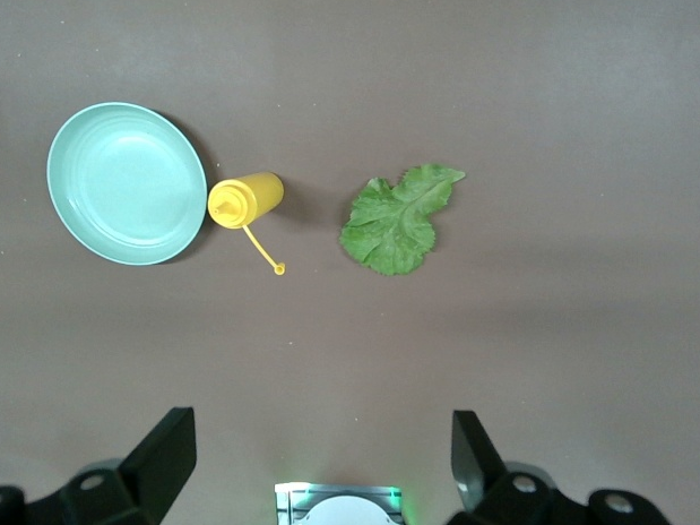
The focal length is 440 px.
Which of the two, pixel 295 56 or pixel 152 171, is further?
pixel 152 171

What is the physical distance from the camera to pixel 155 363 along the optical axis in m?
0.634

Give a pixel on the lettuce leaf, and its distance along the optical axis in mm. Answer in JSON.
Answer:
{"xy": [396, 218], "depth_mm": 544}

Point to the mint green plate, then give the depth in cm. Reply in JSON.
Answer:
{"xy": [127, 183], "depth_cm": 55.6}

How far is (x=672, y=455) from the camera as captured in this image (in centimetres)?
62.9

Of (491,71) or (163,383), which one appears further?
(163,383)

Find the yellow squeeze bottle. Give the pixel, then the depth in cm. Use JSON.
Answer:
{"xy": [245, 200], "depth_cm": 40.8}

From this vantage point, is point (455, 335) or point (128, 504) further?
point (455, 335)

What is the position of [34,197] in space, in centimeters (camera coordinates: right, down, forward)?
(-41.4, -8.5, 57.5)

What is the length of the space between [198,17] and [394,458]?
646 millimetres

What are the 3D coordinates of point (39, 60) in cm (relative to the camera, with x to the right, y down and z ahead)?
(-37.3, -24.3, 52.6)

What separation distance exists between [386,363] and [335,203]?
0.235 meters

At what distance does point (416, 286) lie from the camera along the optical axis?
579 mm

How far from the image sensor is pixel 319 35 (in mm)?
501

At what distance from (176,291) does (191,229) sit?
10.1 cm

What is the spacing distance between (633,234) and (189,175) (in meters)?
0.564

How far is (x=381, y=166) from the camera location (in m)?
0.539

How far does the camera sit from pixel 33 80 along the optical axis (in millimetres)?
533

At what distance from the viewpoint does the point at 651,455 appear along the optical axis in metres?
0.631

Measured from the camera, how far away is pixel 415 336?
60.0 cm
